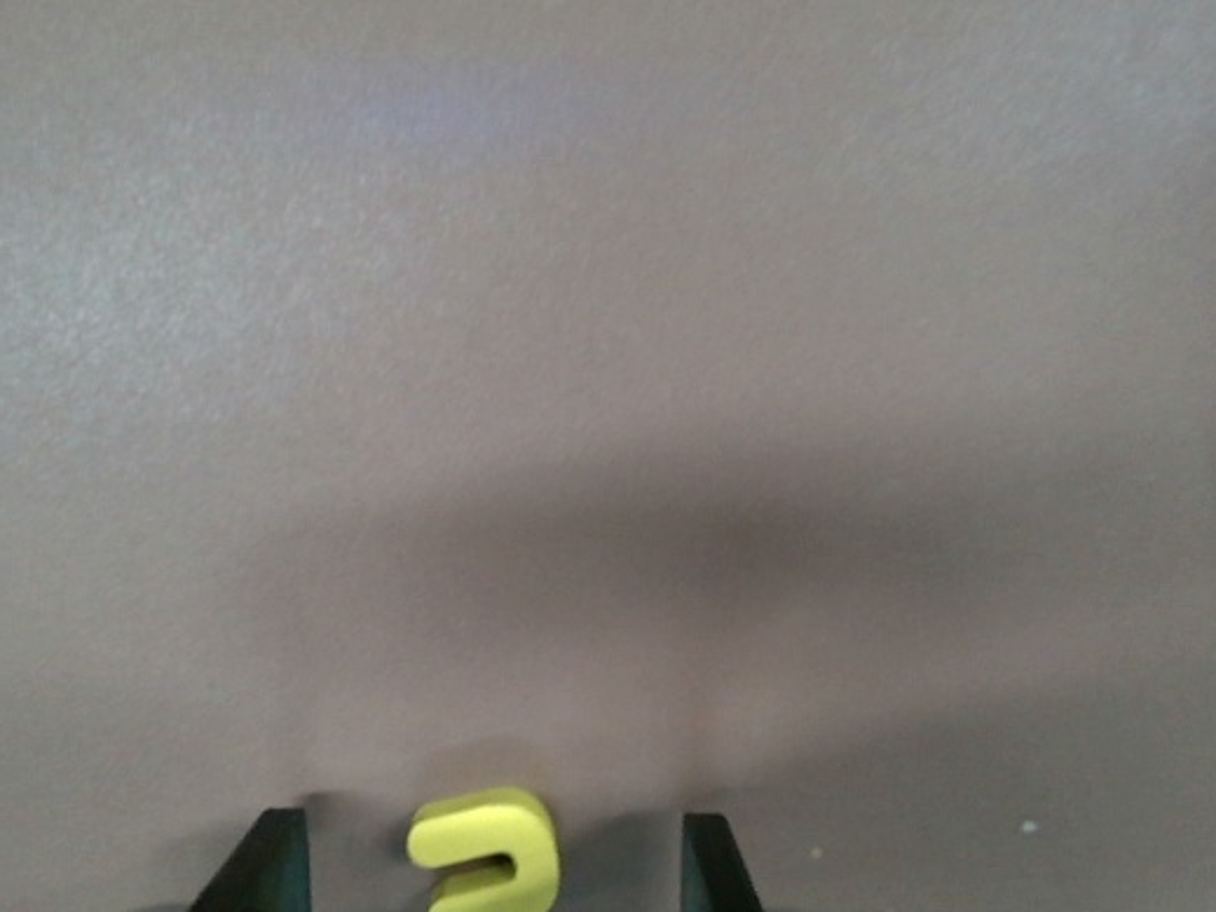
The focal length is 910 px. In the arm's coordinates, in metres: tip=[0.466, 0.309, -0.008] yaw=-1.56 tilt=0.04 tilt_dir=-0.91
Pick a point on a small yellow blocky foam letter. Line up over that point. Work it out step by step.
Small yellow blocky foam letter: pixel (495, 831)
Where the gripper would land: (501, 854)
Error right in the image: about 0.000 m
Error up in the image: about 0.008 m
Image right, in the arm's axes = (cos(yaw), sin(yaw)) = (cos(-1.56), sin(-1.56)) = (0.011, -1.000)
Image up, in the arm's axes = (-sin(yaw), cos(yaw)) = (1.000, 0.011)
Move = error right * image right + error up * image up = 0.000 * (0.011, -1.000) + 0.008 * (1.000, 0.011) = (0.008, 0.000) m
New position = tip + move = (0.466, 0.309) + (0.008, 0.000) = (0.474, 0.309) m
Length of the move = sqrt(0.008^2 + 0.000^2) = 0.008 m
Lined up to begin with (within 0.02 m)? 0.008 < 0.02, so yes
